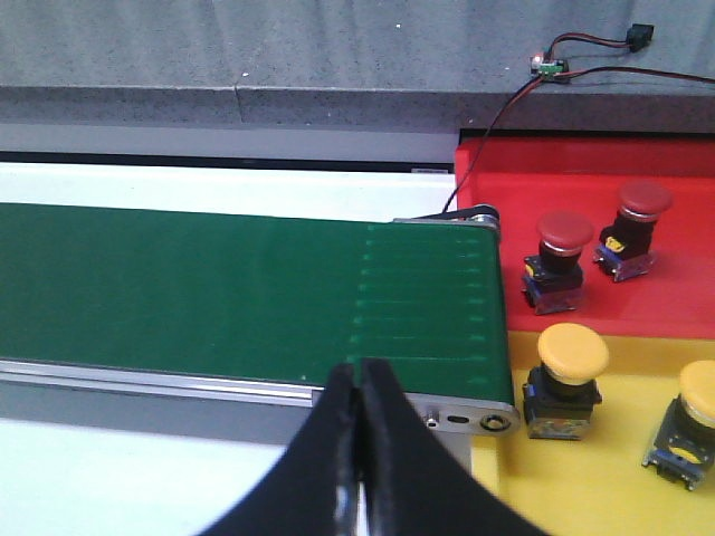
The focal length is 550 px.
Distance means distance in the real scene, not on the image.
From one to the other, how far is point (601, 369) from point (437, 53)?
39.6cm

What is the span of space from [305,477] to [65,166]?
0.671m

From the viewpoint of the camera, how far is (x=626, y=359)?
382 millimetres

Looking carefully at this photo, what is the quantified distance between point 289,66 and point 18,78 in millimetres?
286

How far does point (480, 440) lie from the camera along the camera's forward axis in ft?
1.067

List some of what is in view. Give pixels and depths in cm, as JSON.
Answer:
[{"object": "yellow tray", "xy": [603, 468], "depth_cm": 33.9}, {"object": "red tray", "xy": [670, 303], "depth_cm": 43.1}]

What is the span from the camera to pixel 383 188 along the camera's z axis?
22.76 inches

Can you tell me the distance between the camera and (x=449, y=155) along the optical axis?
0.586 metres

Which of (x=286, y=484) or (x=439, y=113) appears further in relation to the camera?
(x=439, y=113)

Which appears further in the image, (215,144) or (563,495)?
(215,144)

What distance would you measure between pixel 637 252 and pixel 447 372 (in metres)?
0.217

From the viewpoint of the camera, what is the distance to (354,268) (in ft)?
1.249

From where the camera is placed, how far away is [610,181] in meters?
0.557

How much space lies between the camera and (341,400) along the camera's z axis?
9.4 centimetres

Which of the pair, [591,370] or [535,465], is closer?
[591,370]

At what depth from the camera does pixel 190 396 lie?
331mm

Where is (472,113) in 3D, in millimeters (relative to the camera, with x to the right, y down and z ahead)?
(114, -137, 532)

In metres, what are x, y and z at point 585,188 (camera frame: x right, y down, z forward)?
(0.231, -0.067, 0.551)
